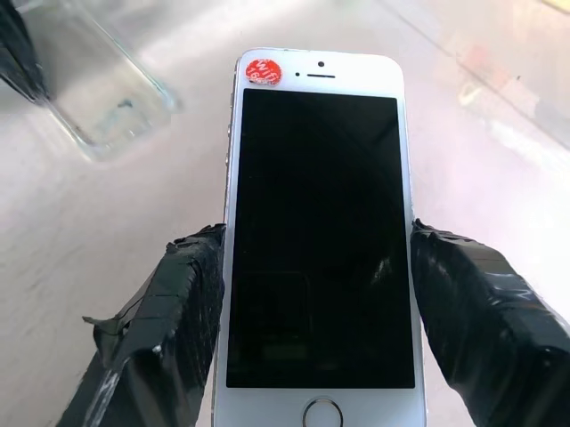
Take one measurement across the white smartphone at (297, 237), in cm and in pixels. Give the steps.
True size ≈ 5.3 cm
Opposite edges: (225, 237), (410, 237)
Apparent size = 410 - 225 = 185 px
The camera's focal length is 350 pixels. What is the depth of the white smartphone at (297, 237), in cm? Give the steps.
Distance from the camera = focal length * true size / apparent size = 350 * 5.3 / 185 = 10.0 cm
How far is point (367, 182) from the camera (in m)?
0.106
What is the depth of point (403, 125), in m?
0.115
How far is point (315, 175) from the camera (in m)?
0.107
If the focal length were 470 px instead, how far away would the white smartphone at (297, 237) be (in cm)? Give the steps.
Distance from the camera = focal length * true size / apparent size = 470 * 5.3 / 185 = 13.5 cm
